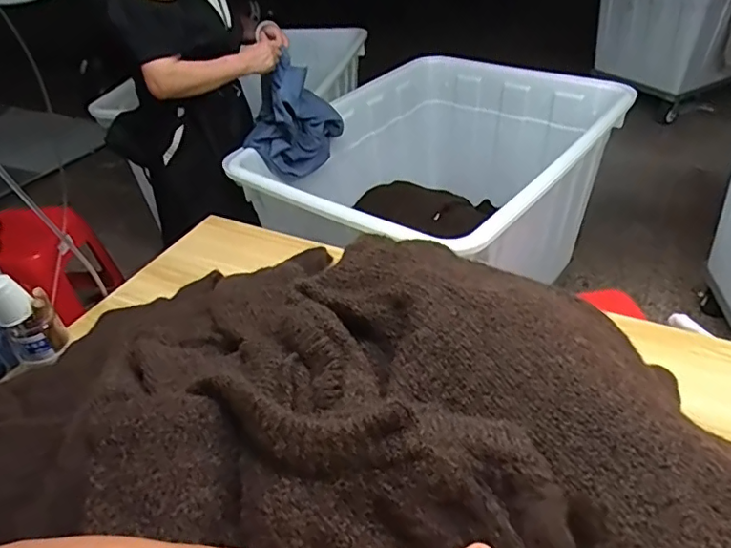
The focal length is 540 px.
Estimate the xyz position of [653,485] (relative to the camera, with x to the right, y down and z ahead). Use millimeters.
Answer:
(187, 138, 352)

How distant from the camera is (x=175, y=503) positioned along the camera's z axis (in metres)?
0.375

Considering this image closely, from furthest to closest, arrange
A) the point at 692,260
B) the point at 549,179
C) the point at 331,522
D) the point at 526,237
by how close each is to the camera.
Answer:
1. the point at 692,260
2. the point at 526,237
3. the point at 549,179
4. the point at 331,522

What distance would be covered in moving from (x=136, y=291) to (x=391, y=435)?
0.796 metres

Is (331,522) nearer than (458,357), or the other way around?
(331,522)

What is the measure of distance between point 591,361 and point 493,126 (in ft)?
4.949

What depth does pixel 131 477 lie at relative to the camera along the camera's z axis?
0.388m

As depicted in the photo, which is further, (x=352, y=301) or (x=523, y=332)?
(x=352, y=301)

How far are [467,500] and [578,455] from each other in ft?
0.294

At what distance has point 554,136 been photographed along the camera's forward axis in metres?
1.650

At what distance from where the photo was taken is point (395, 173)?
68.87 inches

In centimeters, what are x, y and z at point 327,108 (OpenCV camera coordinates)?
(-10.2, -45.0, 147.1)

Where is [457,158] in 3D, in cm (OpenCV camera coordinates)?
(30.4, -38.3, 179.0)

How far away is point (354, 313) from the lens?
1.737 feet

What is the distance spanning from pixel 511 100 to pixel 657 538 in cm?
164.8

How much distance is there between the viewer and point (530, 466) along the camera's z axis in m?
0.363

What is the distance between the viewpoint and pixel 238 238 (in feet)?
3.742

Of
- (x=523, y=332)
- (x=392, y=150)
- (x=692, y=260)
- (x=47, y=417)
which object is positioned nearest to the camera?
(x=523, y=332)

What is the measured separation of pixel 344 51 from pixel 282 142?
0.890 m

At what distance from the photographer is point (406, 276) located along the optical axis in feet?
1.732

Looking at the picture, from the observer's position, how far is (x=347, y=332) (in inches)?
20.14

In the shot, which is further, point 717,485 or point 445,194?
point 445,194

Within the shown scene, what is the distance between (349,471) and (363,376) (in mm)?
125
